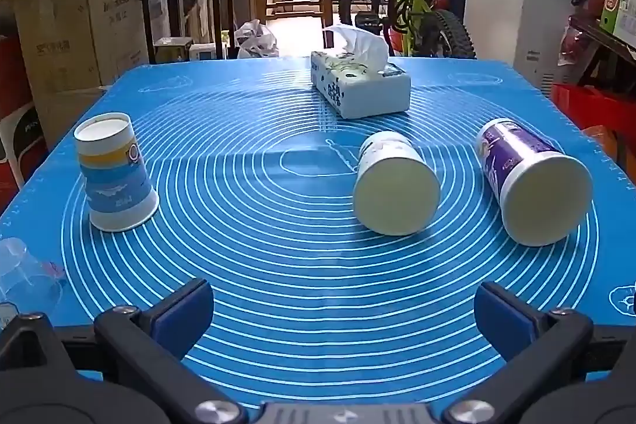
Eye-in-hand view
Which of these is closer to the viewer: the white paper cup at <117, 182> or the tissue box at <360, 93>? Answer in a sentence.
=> Between the white paper cup at <117, 182> and the tissue box at <360, 93>, the one closer to the camera is the white paper cup.
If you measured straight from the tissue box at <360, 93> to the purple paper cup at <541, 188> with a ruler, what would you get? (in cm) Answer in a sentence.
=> The distance from the tissue box at <360, 93> to the purple paper cup at <541, 188> is 25 cm.
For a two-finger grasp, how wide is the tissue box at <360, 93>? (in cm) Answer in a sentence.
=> To fit around the tissue box at <360, 93>, the fingers should spread 6 cm.
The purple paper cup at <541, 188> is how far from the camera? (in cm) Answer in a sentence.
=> The depth of the purple paper cup at <541, 188> is 30 cm.
